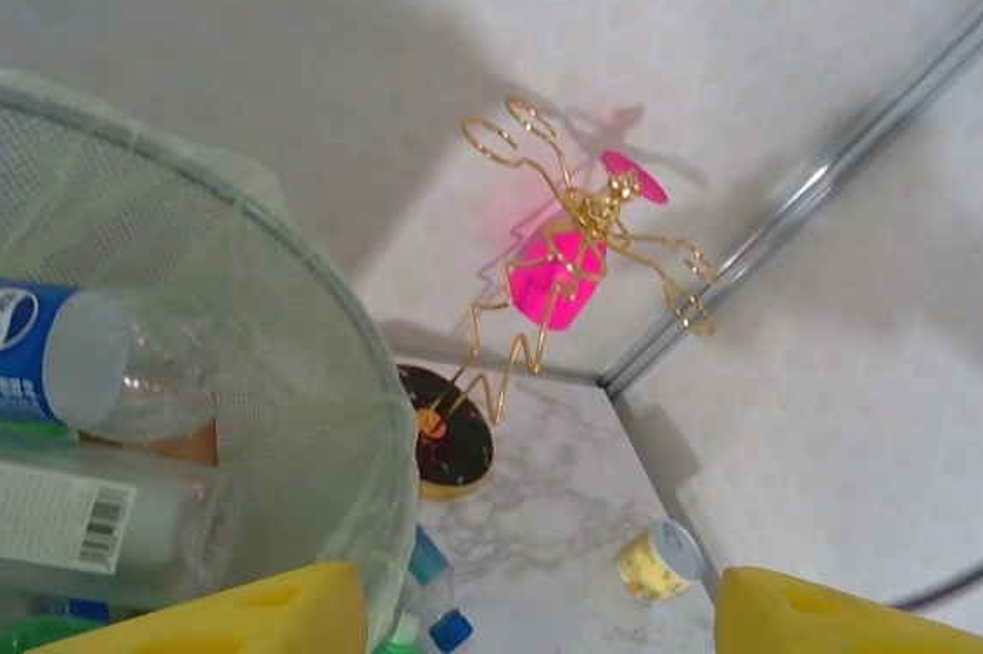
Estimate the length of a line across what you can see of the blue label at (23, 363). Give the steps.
Real size ~ 5.2 cm
Edge pixels: (19, 419), (30, 283)
Size in pixels = sqrt((30 - 19)**2 + (419 - 283)**2) = 136 px
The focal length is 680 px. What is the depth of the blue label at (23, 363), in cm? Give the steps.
Depth = focal length * real size / size in pixels = 680 * 5.2 / 136 = 26.0 cm
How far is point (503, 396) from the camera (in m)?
0.80
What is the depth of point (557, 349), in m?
0.91
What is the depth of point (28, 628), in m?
0.21
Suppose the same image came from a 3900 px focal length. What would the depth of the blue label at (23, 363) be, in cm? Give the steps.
Depth = focal length * real size / size in pixels = 3900 * 5.2 / 136 = 149.1 cm
